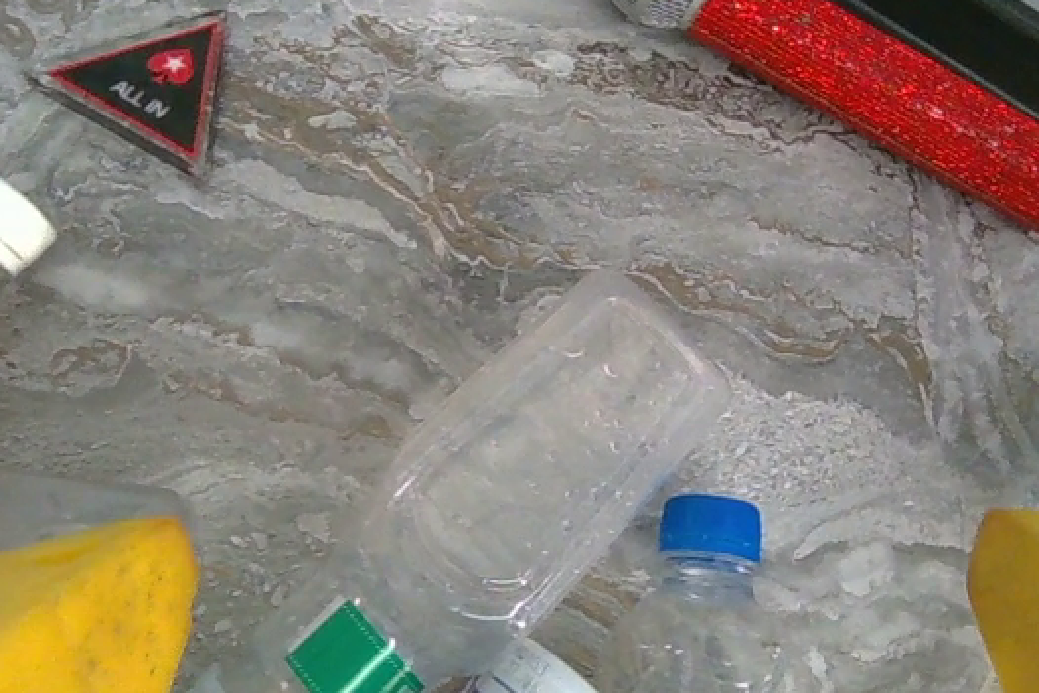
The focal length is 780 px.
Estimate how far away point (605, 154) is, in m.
0.309
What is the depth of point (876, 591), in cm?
26.6
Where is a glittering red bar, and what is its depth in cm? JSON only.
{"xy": [761, 18], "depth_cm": 30.9}
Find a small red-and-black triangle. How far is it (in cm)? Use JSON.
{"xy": [151, 83], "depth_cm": 26.6}
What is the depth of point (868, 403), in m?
0.294
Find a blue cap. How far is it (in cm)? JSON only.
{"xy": [712, 524], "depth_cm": 22.2}
